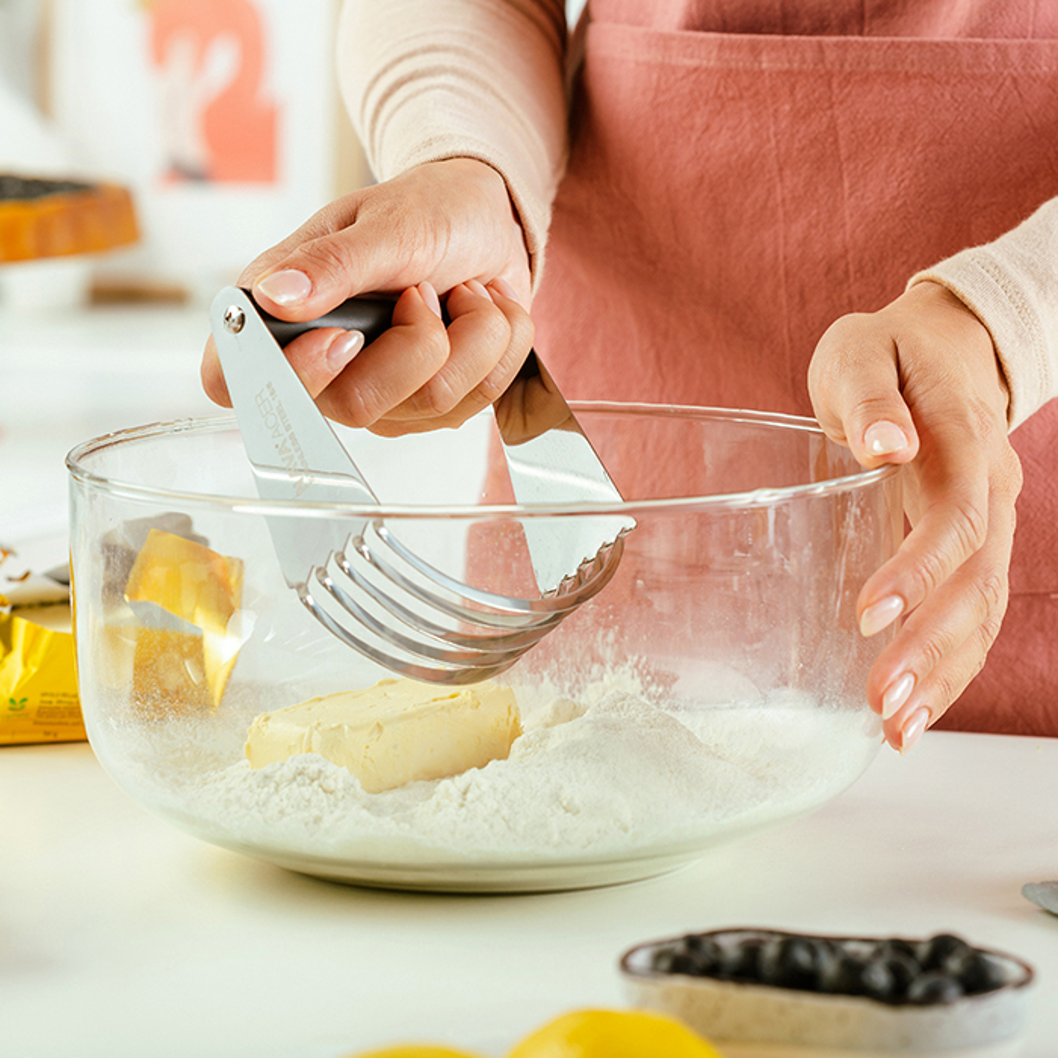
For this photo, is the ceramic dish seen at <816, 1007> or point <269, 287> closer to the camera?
ceramic dish seen at <816, 1007>
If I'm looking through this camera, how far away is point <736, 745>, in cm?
66.7
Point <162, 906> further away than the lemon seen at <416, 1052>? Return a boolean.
true
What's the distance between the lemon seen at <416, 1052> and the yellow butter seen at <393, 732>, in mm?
175
